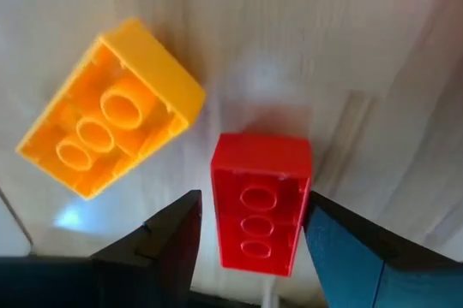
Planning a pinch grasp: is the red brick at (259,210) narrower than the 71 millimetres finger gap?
yes
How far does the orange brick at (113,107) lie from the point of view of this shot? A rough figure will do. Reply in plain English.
Roughly 81 millimetres.
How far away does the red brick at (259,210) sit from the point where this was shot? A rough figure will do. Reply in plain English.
Around 96 millimetres.
